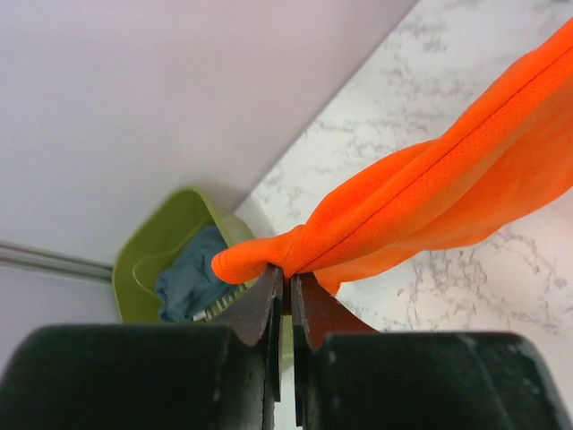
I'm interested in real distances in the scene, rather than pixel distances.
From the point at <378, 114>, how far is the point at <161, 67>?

~0.41 meters

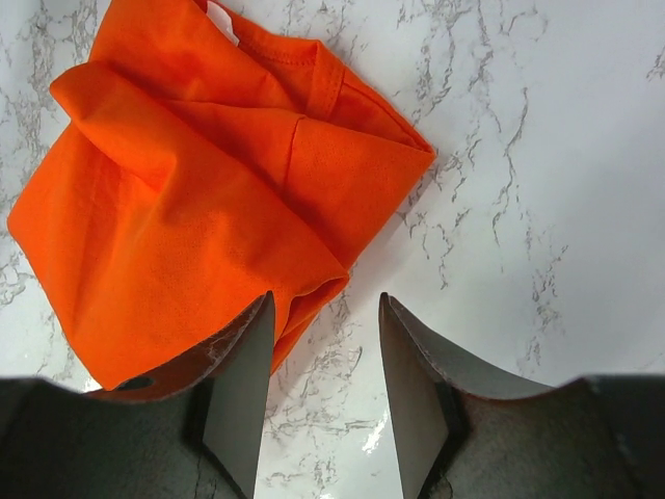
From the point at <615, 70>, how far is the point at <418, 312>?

~0.14 meters

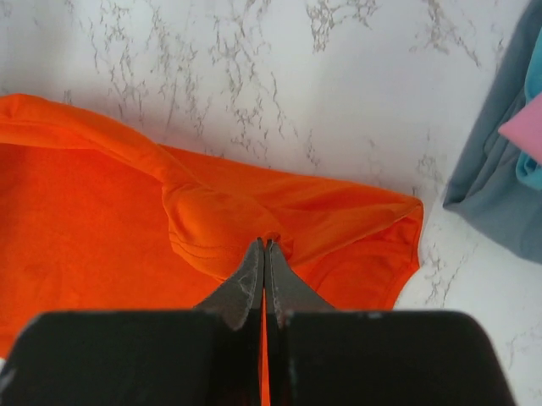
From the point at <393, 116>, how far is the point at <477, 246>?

~0.14 meters

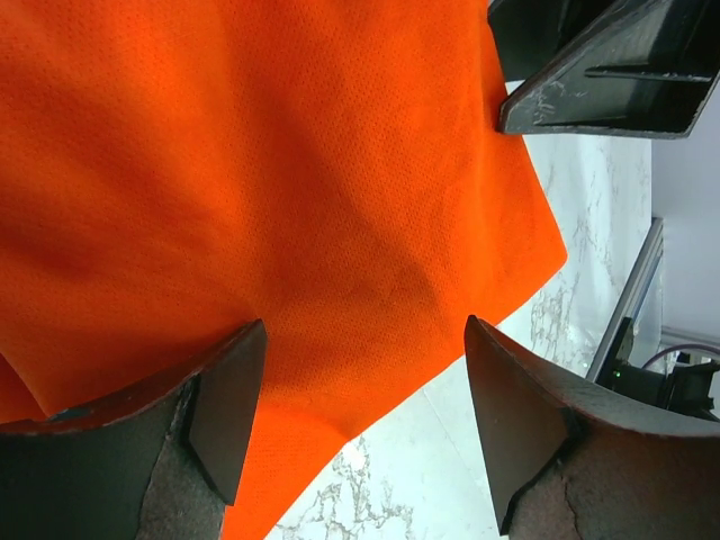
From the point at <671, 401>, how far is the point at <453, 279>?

~0.52 meters

